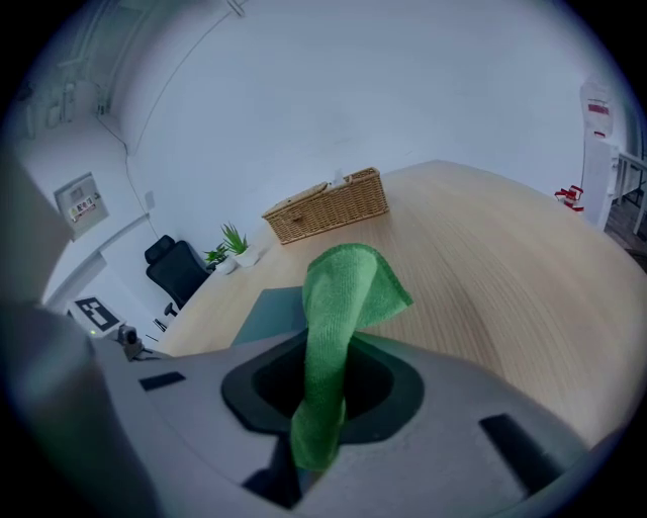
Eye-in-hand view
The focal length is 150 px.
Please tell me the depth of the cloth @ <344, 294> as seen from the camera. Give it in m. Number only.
0.093
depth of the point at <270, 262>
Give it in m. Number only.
0.363
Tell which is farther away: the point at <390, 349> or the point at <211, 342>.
point at <211, 342>
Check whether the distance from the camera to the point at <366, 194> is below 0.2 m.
No
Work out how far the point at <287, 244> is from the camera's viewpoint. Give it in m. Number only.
0.410
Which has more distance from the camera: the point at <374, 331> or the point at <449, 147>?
point at <449, 147>
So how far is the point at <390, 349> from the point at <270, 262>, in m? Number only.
0.343
